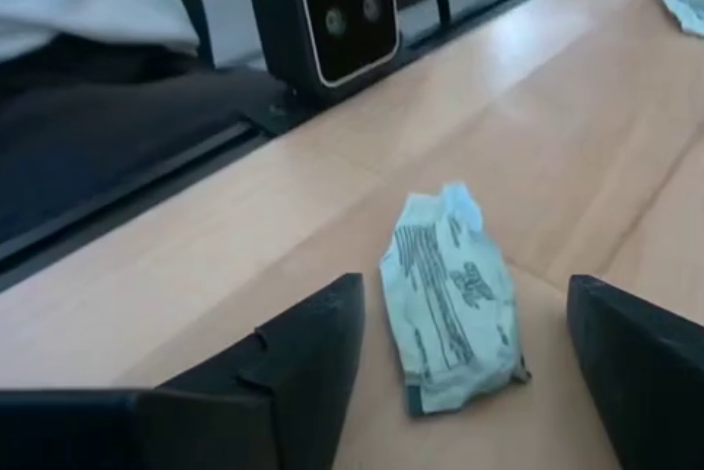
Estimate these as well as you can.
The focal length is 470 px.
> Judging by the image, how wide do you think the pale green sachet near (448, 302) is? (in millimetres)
29 mm
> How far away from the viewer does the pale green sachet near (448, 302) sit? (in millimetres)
107 mm
